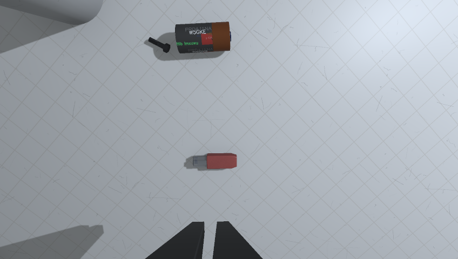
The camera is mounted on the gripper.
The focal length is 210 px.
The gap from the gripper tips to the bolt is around 0.176 meters.
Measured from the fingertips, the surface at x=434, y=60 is 0.288 meters away.
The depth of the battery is 0.191 meters.
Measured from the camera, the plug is 0.227 meters away.
